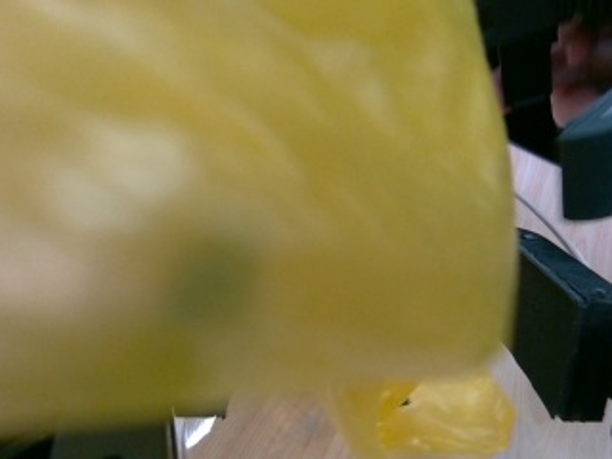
1. Is it the case that the spot at pixel x=603, y=197 is closer to the camera than the spot at pixel x=547, y=35?
yes
2. Is it the case that the spot at pixel x=593, y=259 is closer to the camera than the spot at pixel x=546, y=33?
no
3. what depth is the spot at pixel x=542, y=21 at
In centimeters, please.
13.7 cm
4. Is the spot at pixel x=496, y=39 in excess of 30 cm from the lens?
no
